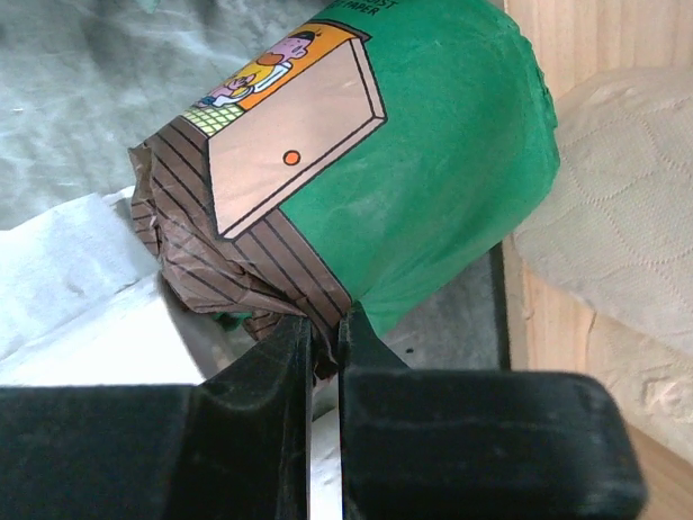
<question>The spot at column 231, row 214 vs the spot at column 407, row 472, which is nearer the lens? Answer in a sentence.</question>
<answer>Between the spot at column 231, row 214 and the spot at column 407, row 472, the one closer to the camera is the spot at column 407, row 472.</answer>
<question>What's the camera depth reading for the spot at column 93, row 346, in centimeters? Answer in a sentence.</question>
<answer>From the look of it, the spot at column 93, row 346 is 14.9 centimetres from the camera.</answer>
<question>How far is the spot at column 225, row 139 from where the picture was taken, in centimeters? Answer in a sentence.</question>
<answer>The spot at column 225, row 139 lies at roughly 13.6 centimetres from the camera.</answer>
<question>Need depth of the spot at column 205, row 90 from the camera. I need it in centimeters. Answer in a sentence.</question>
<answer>The photo places the spot at column 205, row 90 at a depth of 19.5 centimetres.</answer>
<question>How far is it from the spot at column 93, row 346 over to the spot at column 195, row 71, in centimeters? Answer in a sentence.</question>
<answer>The vector from the spot at column 93, row 346 to the spot at column 195, row 71 has a length of 12.0 centimetres.</answer>
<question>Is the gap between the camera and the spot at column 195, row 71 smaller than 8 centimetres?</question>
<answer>No.</answer>
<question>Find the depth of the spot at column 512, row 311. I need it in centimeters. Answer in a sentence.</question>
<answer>The spot at column 512, row 311 appears at a camera distance of 24.0 centimetres.</answer>
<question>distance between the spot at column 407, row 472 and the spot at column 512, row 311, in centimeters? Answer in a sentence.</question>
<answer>The distance from the spot at column 407, row 472 to the spot at column 512, row 311 is 22.7 centimetres.</answer>
